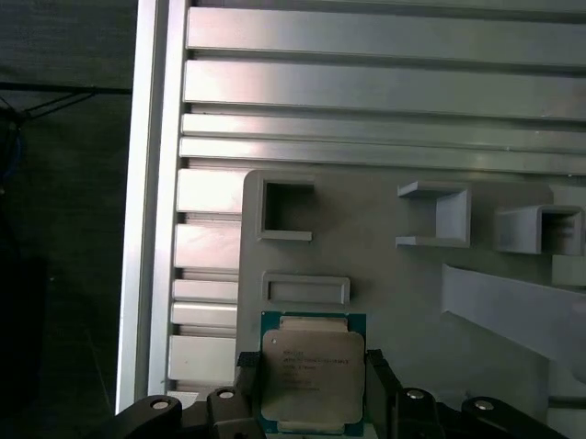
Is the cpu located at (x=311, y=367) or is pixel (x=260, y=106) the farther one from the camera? pixel (x=260, y=106)
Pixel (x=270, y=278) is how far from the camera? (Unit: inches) 9.5 in
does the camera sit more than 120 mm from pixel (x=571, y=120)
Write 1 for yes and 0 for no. 1
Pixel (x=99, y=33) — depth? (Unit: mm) 1146 mm
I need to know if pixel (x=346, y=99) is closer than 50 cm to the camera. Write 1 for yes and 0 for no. 1
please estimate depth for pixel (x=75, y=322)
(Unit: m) 1.092 m
